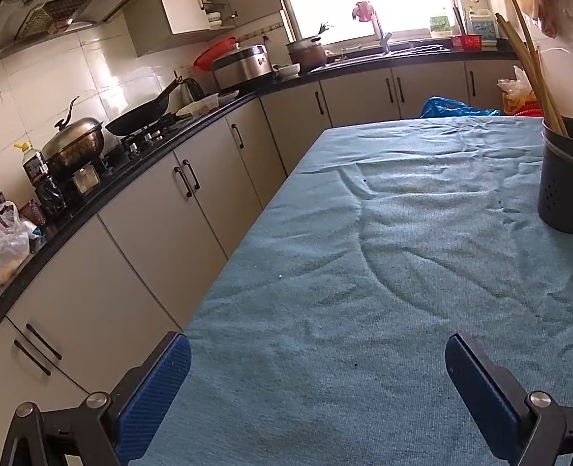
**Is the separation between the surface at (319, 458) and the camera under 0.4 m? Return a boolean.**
true

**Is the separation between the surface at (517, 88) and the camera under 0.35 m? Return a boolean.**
false

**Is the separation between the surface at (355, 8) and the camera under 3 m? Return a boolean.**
true

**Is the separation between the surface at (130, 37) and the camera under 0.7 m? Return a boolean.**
false

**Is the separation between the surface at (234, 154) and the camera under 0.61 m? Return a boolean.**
false

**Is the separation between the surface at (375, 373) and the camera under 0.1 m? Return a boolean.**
false

